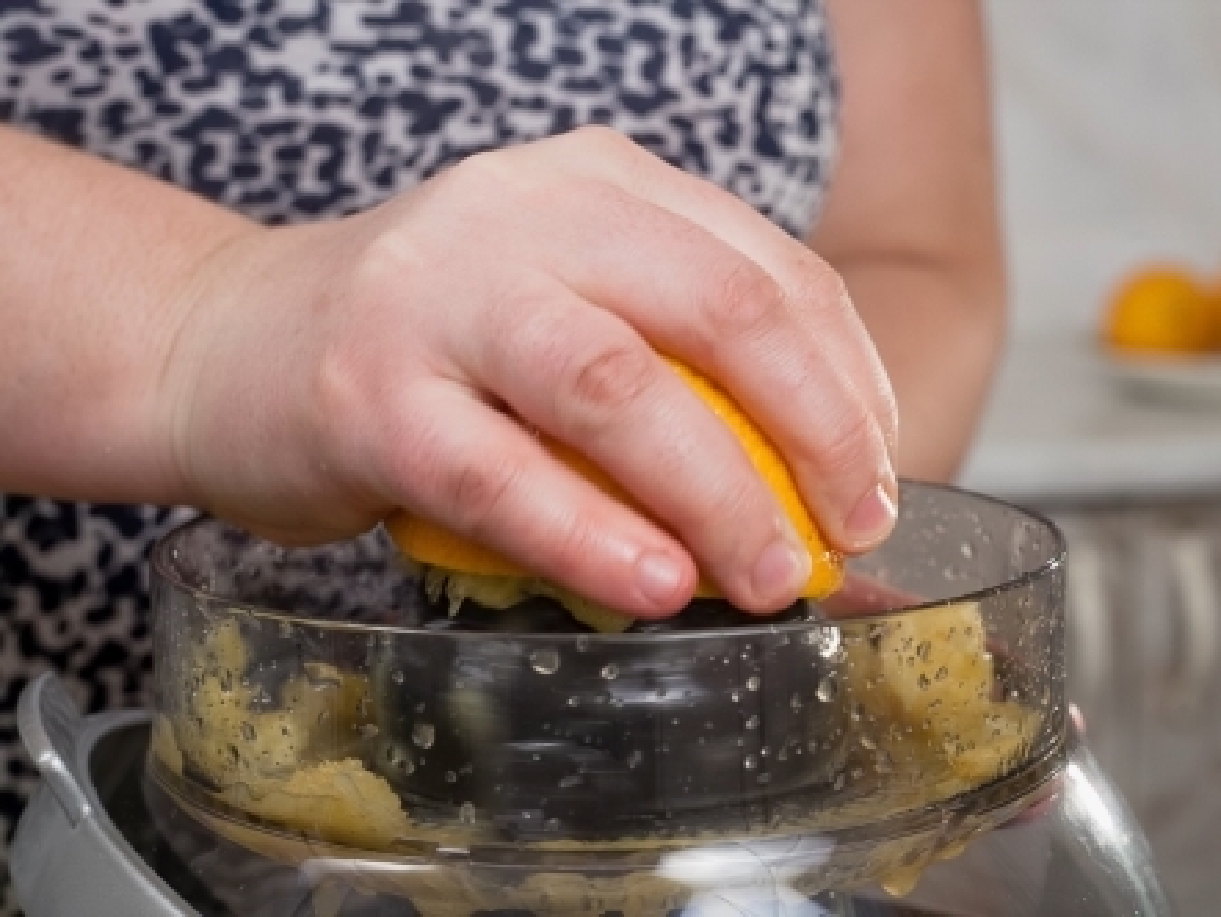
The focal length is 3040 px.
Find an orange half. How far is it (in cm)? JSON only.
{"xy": [733, 418], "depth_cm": 55.8}
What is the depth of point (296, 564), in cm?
62.7
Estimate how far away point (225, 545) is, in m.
0.617
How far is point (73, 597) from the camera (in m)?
0.826
